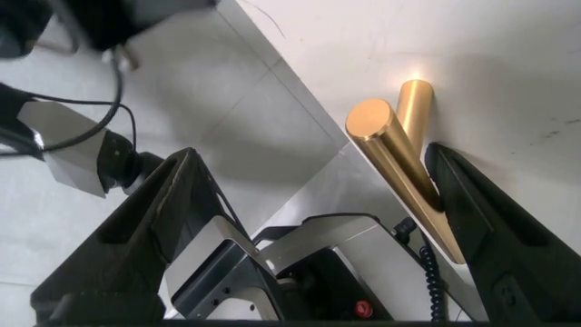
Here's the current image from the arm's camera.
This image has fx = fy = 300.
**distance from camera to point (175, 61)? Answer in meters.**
The depth is 0.640m.

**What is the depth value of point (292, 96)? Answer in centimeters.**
About 81.9cm.

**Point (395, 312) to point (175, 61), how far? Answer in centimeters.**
About 67.8cm, straight-line.

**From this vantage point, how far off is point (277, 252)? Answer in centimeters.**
73.0cm from the camera.

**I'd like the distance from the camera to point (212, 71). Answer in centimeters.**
The depth is 68.1cm.

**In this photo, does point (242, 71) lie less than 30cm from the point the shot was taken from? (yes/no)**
no

